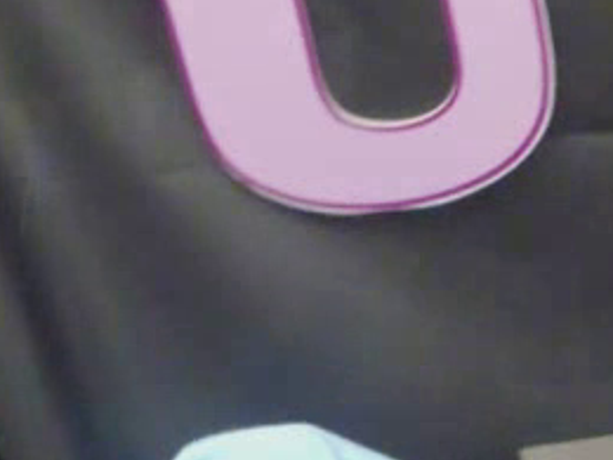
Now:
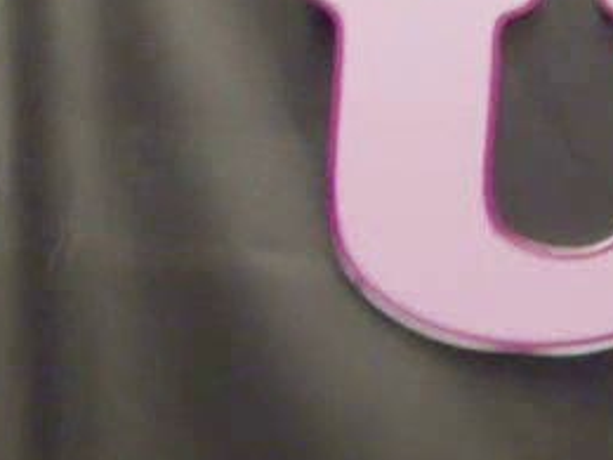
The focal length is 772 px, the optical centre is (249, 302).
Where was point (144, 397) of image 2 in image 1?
[123, 298]
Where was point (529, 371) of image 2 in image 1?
[409, 223]
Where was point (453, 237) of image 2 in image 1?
[309, 131]
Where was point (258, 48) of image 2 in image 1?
[109, 13]
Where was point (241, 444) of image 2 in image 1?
[204, 319]
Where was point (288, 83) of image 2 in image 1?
[141, 37]
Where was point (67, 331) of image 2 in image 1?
[51, 265]
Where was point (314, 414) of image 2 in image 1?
[248, 287]
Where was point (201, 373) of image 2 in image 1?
[157, 273]
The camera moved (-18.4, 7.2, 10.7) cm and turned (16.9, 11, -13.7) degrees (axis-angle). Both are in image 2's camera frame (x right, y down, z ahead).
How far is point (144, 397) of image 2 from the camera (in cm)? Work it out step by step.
In image 1: (123, 298)
Lens distortion: too large to triangulate
Estimated depth ≈ 50.6 cm
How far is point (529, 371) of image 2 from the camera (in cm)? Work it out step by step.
In image 1: (409, 223)
Lens distortion: too large to triangulate
Estimated depth ≈ 48.3 cm
